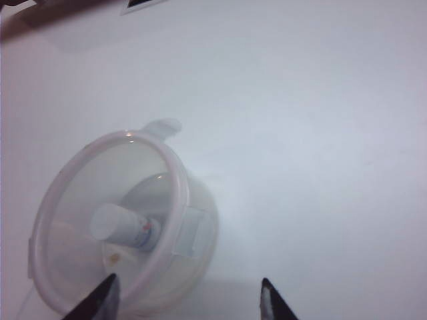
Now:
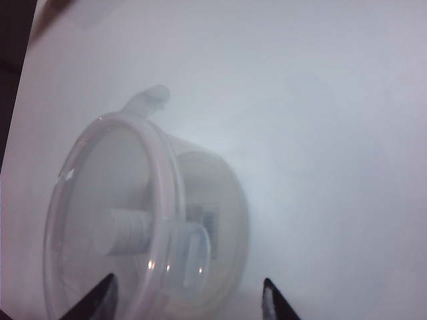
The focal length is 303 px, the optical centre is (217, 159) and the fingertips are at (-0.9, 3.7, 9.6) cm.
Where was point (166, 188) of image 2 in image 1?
[182, 184]
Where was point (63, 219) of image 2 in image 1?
[54, 210]
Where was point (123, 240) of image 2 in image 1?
[120, 227]
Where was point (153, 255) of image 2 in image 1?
[170, 227]
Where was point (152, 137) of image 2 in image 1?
[171, 152]
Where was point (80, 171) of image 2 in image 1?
[78, 172]
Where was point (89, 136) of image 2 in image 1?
[97, 145]
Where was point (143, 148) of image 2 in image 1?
[161, 159]
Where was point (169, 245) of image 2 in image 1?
[183, 222]
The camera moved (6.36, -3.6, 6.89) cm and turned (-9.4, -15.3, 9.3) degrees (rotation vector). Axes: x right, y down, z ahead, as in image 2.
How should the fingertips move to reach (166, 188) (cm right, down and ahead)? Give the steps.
Same point in image 1: (182, 184)
Lens distortion: small
Corrected for the turn = (182, 184) rotated by (9.4, 15.3, -9.3) degrees = (264, 133)
Disparity in x = 264 - 166 = 98 px
Pixels from centre = 264 - 217 = 47 px
Depth = (focal length × move right - pixels from centre × move ahead) / disparity = (303 × 6.36 - 47 × 6.89) / 98 = (1927.08 - 323.83) / 98 = 1603.25 / 98 = 16.4 cm
Right of the camera = (x - centre x) × depth / focal length = (166 - 217) × 16.4 / 303 = -2.8 cm
Down from the camera = (y - centre y) × depth / focal length = (188 - 159) × 16.4 / 303 = 1.6 cm
From the fingertips = (right, down, depth) - fingertips = (-2.8, 1.6, 16.4) - (-0.9, 3.7, 9.6) = (-1.9, -2.1, 6.8) cm
Between the fingers? no
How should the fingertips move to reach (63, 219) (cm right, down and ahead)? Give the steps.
Same point in image 1: (54, 210)
Lens distortion: small
Corrected for the turn = (54, 210) rotated by (9.4, 15.3, -9.3) degrees = (154, 174)
Disparity in x = 154 - 63 = 91 px
Pixels from centre = 154 - 217 = -63 px
Depth = (focal length × move right - pixels from centre × move ahead) / disparity = (303 × 6.36 - (-63) × 6.89) / 91 = (1927.08 - (-434.07)) / 91 = 2361.15 / 91 = 25.9 cm
Right of the camera ≈ -13.0 cm
Down from the camera ≈ 5.2 cm
From the fingertips = (right, down, depth) - fingertips = (-13.0, 5.2, 25.9) - (-0.9, 3.7, 9.6) = (-12.1, 1.5, 16.3) cm
Between the fingers? no
